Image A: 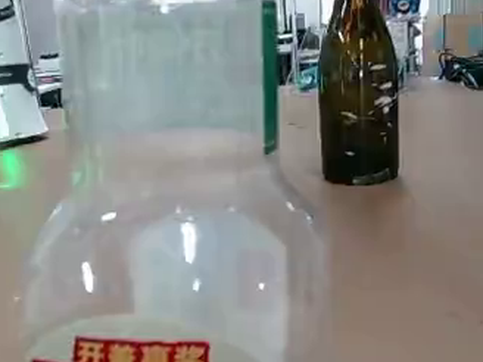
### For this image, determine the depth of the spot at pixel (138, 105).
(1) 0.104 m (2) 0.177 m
1

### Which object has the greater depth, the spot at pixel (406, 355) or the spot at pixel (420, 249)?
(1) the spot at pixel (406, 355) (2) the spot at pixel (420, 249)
2

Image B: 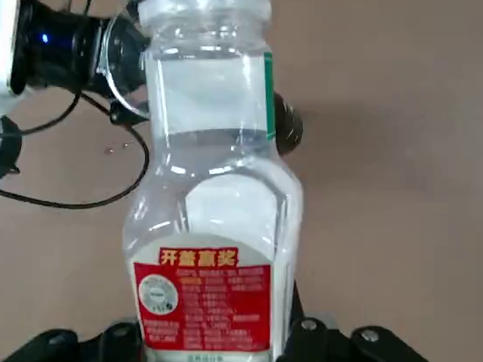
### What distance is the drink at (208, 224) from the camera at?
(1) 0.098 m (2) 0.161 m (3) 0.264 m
1

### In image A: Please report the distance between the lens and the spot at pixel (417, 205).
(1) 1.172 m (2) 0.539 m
2

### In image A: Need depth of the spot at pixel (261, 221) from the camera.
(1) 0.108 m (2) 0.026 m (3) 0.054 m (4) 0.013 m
1

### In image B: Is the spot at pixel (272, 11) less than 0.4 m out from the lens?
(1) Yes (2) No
2

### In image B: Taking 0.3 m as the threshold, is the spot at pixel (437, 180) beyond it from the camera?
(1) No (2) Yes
2

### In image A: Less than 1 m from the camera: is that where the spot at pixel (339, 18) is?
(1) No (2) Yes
2

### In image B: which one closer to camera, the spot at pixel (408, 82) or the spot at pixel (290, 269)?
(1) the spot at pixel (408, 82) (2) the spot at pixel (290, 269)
2

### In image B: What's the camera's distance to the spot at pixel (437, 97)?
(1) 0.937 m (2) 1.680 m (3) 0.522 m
3

